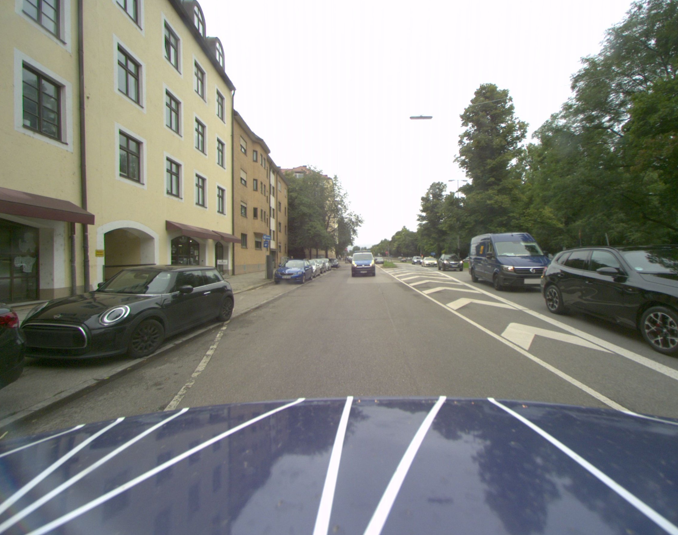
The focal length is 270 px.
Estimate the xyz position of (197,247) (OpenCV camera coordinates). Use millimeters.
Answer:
(-8796, -1242, 17567)

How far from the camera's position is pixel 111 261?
1306 centimetres

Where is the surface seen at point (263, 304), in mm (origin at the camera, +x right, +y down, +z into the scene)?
(-2768, 1352, 10381)

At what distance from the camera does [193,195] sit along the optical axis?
53.3 feet

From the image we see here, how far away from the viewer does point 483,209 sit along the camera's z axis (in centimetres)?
2993

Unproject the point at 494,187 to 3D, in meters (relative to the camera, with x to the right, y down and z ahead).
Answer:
(17.03, -8.75, 28.89)

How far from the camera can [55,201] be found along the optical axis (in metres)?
8.71

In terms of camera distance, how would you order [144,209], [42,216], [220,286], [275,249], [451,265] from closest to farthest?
[220,286] < [42,216] < [144,209] < [451,265] < [275,249]

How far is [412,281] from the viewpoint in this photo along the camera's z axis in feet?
56.3

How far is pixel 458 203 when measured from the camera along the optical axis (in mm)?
33294

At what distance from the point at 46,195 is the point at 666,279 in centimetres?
1544

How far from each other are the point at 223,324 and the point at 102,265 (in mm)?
6798

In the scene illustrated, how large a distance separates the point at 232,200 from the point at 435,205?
135ft

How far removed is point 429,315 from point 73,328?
7104mm

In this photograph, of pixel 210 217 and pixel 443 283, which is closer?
pixel 443 283

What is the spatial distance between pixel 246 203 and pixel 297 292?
47.0ft

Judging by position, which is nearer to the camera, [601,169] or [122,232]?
[122,232]

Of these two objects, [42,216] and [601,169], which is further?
[601,169]

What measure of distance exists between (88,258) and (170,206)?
16.8ft

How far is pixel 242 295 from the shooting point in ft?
40.7

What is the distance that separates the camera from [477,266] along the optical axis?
13818 millimetres

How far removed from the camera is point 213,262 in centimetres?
1866

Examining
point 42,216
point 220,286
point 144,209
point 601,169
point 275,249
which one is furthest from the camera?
point 275,249
